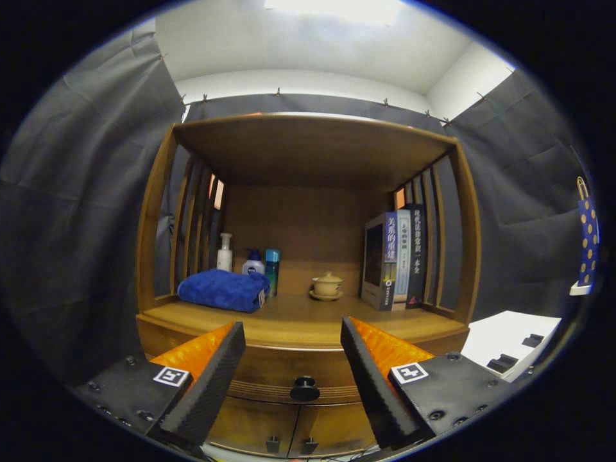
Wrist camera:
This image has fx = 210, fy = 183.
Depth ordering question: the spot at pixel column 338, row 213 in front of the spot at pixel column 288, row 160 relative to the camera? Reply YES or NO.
NO.
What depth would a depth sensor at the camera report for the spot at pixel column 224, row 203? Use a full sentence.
Along the camera's viewing axis, the spot at pixel column 224, row 203 is 68.2 cm out.
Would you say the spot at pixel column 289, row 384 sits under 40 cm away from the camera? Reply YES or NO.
YES.
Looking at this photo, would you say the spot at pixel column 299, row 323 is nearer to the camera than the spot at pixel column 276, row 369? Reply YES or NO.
NO.
